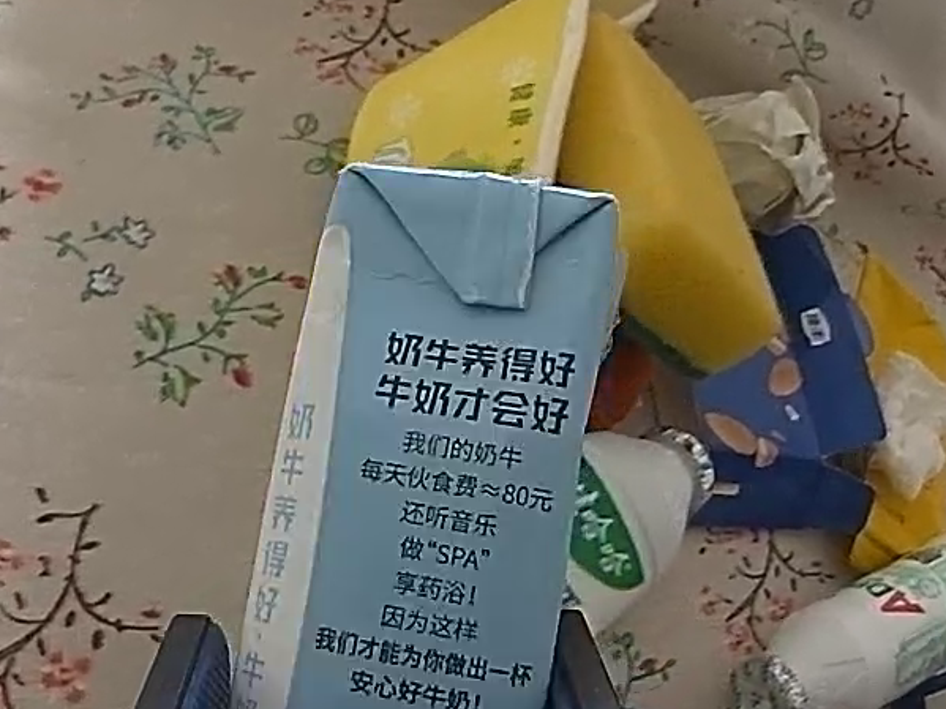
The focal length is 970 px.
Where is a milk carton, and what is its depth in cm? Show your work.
Pixel: (412, 594)
Opposite edges: (243, 613), (548, 672)
Apparent size = √((548 − 243)² + (672 − 613)²) = 311 px
Physical size ≈ 3.4 cm
Depth = focal length × physical size ÷ apparent size = 970 × 3.4 ÷ 311 = 10.6 cm
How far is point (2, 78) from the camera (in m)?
0.268
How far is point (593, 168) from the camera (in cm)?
21.9
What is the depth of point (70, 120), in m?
0.269
